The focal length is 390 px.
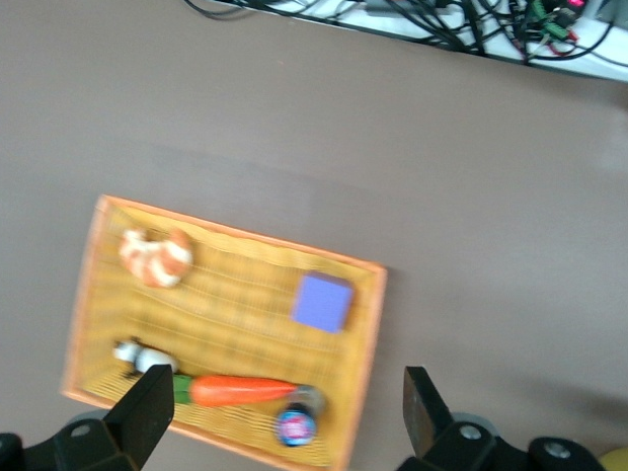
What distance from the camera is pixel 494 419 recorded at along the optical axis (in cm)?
52.3

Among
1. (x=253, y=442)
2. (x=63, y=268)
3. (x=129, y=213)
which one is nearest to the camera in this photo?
(x=253, y=442)

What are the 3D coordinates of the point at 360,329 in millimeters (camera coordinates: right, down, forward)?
(59, 121, 501)

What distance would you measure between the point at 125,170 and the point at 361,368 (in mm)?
449

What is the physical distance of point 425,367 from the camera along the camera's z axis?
21.02 inches

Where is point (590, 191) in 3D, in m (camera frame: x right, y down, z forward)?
(0.364, -0.057, 0.514)

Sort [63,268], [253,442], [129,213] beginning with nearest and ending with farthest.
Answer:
1. [253,442]
2. [129,213]
3. [63,268]

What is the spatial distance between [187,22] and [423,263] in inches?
19.52

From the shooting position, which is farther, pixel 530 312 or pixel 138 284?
pixel 138 284

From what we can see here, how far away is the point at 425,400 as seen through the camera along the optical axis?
122 millimetres

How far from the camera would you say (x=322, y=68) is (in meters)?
0.562

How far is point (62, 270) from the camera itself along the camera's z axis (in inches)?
23.84

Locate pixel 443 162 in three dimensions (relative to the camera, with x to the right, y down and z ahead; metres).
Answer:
(0.177, -0.100, 0.538)

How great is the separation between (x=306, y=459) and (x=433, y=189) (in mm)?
393

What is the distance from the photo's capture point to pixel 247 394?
0.535m

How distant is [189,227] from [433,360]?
0.378m

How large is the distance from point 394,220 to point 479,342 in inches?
7.94

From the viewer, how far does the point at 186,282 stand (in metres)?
0.576

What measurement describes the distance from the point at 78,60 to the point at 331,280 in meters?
0.521

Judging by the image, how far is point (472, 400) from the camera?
1.727 feet

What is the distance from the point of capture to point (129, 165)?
0.595m

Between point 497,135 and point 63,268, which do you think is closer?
point 497,135

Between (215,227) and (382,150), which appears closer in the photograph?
(215,227)
